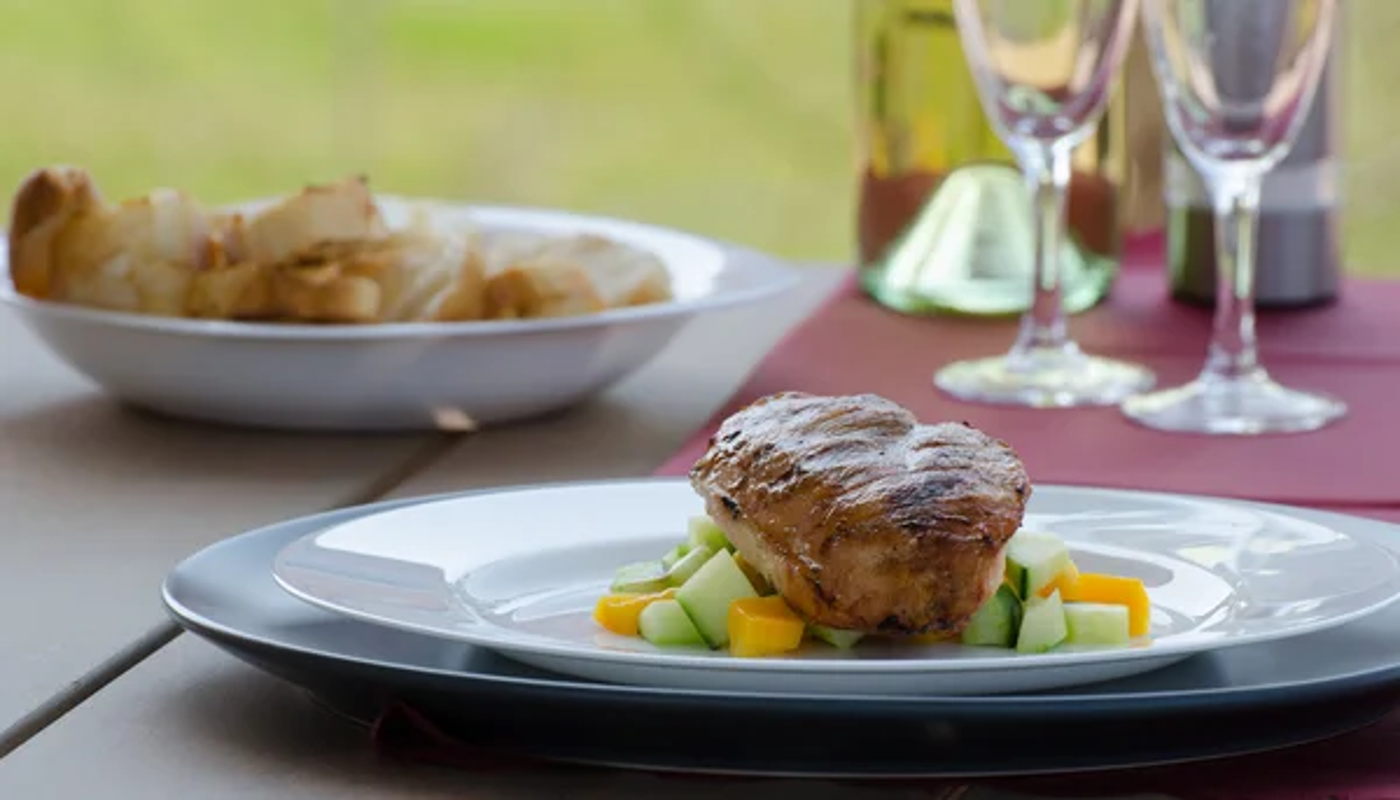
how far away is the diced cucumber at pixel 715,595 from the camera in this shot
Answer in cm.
78.8 cm
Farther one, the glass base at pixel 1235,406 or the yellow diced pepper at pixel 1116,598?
the glass base
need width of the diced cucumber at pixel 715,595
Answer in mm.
16 mm
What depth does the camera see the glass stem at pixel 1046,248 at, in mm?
1279 mm
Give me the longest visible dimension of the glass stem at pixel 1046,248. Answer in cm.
6.8 cm
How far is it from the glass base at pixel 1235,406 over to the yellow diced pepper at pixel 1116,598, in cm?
39.1 cm
